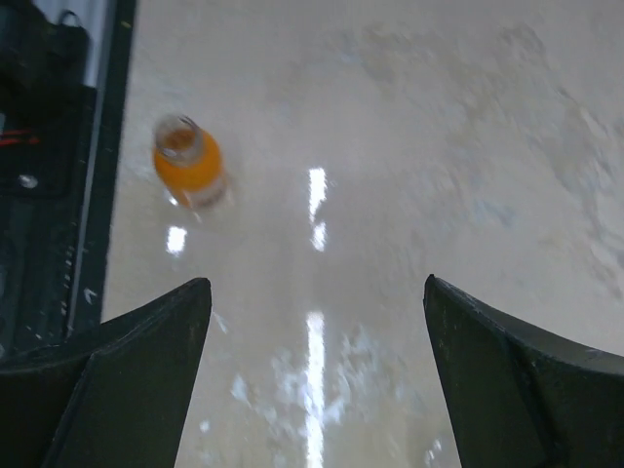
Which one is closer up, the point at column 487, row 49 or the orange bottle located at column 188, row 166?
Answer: the orange bottle located at column 188, row 166
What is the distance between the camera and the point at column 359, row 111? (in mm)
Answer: 469 mm
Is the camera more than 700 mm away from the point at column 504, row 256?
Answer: no
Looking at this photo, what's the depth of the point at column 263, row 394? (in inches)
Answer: 15.4 in
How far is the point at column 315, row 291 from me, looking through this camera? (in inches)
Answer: 16.5 in
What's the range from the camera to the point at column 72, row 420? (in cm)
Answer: 6.5 cm
